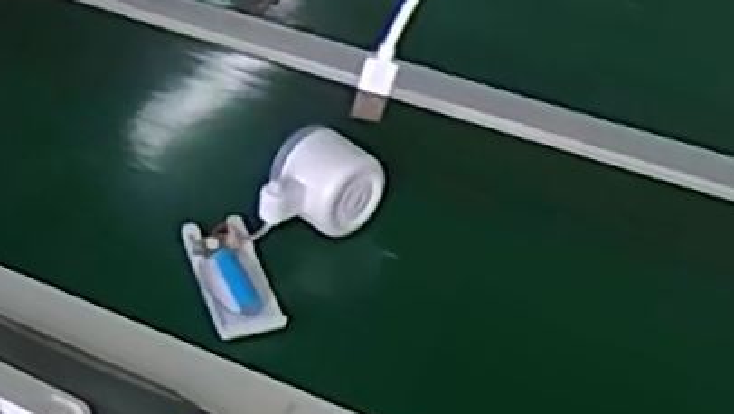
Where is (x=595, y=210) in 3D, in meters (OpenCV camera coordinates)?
(0.158, 0.003, 0.803)

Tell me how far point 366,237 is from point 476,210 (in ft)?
0.26

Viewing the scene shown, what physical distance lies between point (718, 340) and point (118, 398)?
16.90 inches

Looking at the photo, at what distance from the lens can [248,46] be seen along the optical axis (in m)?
1.05

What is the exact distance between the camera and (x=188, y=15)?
39.43 inches

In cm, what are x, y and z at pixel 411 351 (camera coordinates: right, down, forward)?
(3.0, 9.8, 78.0)

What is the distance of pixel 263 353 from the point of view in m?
0.74

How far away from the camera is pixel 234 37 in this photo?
1043mm

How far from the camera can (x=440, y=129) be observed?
2.478ft

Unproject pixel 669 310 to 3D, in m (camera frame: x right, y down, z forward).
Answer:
(0.213, 0.073, 0.817)

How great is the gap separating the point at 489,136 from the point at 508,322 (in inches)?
5.17

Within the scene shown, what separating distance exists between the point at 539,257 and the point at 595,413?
12.1cm

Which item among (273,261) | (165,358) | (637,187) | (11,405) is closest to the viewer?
(11,405)

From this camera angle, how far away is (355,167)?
2.413 feet

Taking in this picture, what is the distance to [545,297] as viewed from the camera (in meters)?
0.81

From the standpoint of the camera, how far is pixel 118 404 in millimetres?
625

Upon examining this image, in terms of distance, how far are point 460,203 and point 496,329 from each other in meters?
0.10

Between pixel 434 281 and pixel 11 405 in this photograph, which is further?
pixel 434 281

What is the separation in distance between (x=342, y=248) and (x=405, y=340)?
3.20 inches

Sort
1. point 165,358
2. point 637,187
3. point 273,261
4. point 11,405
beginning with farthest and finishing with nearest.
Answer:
point 637,187 → point 273,261 → point 165,358 → point 11,405

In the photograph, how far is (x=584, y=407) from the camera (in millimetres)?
818

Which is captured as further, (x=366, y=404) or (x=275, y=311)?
(x=366, y=404)

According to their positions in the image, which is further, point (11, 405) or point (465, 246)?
point (465, 246)
